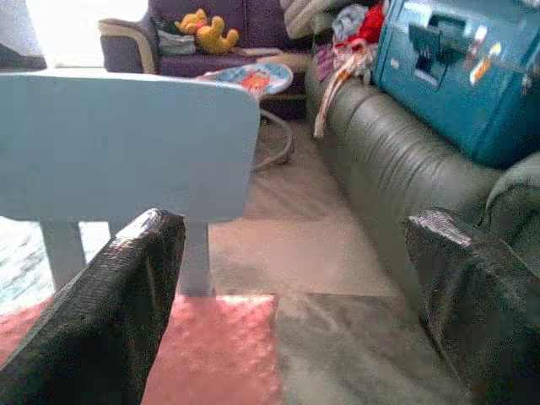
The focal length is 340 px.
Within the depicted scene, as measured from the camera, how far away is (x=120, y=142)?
1.403ft

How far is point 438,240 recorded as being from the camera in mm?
83

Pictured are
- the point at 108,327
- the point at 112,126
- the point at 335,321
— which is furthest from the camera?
the point at 335,321

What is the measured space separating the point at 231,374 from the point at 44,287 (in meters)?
0.778

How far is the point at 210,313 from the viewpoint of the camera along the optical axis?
47.1cm

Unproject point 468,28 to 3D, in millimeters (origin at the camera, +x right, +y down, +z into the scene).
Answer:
(400, -346, 699)

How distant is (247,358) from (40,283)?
79.2 cm

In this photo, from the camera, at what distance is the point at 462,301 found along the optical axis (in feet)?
0.244

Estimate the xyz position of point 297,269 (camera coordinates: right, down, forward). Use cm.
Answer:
(7.8, 21.3, 103.3)

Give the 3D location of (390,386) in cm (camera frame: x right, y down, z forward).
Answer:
(27.2, 43.1, 78.6)

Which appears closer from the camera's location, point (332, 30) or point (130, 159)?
point (130, 159)

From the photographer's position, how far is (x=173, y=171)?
17.61 inches

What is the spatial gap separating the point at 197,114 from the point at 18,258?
931mm

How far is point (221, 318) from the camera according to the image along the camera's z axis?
467 millimetres

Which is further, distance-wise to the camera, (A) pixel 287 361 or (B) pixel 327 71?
(B) pixel 327 71

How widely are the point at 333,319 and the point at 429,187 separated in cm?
42.3

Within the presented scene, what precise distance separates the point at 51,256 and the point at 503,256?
563 millimetres

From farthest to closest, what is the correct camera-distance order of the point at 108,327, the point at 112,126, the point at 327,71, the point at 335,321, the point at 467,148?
the point at 327,71 > the point at 335,321 > the point at 467,148 > the point at 112,126 > the point at 108,327

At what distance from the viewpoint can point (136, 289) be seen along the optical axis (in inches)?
2.66

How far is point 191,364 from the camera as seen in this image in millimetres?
405

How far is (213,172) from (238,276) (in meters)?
0.611

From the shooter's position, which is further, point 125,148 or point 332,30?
point 332,30

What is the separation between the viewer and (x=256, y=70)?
1548 mm
